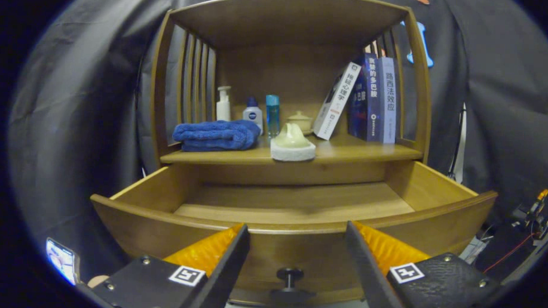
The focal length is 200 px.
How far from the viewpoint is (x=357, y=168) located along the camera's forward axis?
0.443 meters

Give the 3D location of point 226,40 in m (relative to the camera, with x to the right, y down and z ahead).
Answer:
(-0.170, -0.418, 0.524)

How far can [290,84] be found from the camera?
625mm

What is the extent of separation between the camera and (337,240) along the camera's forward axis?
0.137m

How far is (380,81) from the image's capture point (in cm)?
40.1

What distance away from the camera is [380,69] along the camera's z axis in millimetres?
390

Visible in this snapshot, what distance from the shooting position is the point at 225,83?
0.641 metres

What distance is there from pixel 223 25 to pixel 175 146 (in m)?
0.385

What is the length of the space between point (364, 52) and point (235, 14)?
18.03 inches

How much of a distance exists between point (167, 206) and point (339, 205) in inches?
13.80

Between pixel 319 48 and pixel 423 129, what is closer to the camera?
pixel 423 129

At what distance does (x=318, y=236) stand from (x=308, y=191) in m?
0.305

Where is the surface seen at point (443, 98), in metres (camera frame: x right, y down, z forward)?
(0.749, -0.291, 0.599)

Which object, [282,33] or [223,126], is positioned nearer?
[223,126]

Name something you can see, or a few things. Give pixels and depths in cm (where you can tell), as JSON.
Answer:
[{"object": "pale soap dish", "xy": [293, 143], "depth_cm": 31.4}, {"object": "countertop", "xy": [366, 151], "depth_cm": 34.4}, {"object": "wooden cabinet", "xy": [294, 108]}, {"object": "folded blue towel", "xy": [217, 135], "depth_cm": 38.4}]

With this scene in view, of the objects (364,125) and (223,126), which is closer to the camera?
(223,126)

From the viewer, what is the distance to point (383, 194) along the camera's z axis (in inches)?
15.18

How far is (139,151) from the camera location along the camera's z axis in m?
0.690
